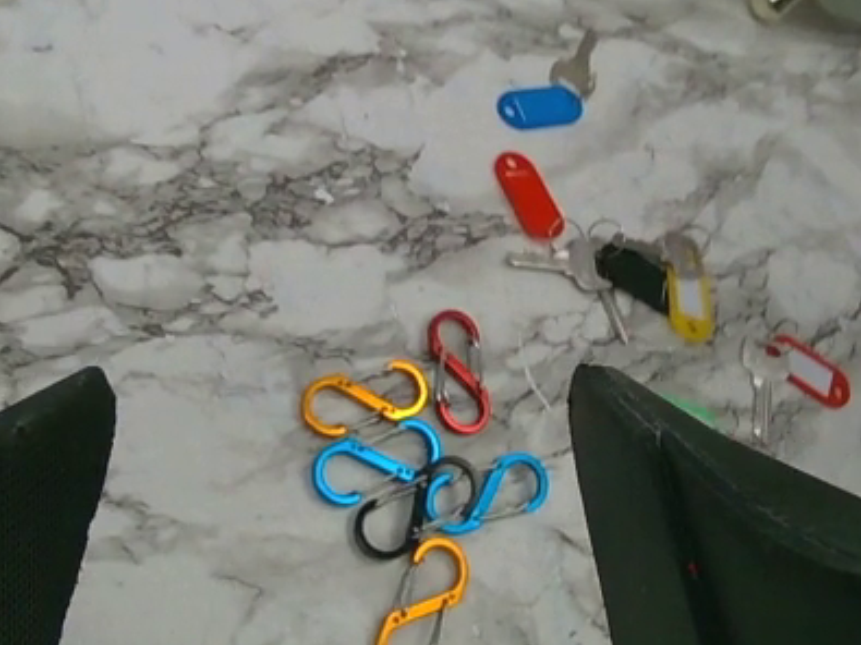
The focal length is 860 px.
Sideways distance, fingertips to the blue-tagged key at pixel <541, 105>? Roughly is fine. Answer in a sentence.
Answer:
Lining my fingers up with the blue-tagged key at pixel <541, 105> takes a sideways move of 3 inches to the right.
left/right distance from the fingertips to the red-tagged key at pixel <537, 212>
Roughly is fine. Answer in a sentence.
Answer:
To be in line with the red-tagged key at pixel <537, 212>, the fingertips should slide 3 inches to the right.
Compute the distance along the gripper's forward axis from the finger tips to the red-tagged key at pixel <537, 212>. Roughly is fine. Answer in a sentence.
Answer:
Along the tool axis, the red-tagged key at pixel <537, 212> sits beyond the tool tip by 8 inches.
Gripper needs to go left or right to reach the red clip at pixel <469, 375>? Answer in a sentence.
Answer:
From the hand's current position, the red clip at pixel <469, 375> is to the right.
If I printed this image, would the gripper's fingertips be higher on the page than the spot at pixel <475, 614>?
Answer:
Yes.
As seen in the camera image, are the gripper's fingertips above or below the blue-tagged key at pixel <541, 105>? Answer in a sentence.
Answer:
In the camera image, the gripper's fingertips are below the blue-tagged key at pixel <541, 105>.
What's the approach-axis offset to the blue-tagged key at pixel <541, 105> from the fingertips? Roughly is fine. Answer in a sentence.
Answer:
The along-axis distance from the fingertips to the blue-tagged key at pixel <541, 105> works out to 10 inches.
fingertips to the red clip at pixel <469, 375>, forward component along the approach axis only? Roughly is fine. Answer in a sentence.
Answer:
The approach-axis offset between the TCP and the red clip at pixel <469, 375> is 4 inches.
